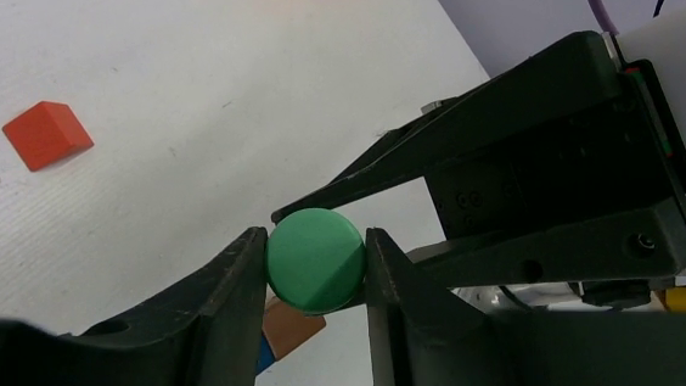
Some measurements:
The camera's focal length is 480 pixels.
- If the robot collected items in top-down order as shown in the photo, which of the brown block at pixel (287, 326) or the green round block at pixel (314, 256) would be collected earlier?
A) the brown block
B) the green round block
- B)
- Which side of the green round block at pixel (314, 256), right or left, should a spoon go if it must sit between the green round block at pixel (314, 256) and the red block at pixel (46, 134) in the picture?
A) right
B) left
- B)
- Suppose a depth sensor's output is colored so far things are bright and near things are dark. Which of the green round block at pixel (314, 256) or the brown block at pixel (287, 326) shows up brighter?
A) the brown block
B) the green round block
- A)
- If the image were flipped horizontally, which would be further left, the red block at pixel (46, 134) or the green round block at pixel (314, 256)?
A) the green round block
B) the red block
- A)
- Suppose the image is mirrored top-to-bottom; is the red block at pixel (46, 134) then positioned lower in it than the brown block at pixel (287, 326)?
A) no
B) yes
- B)
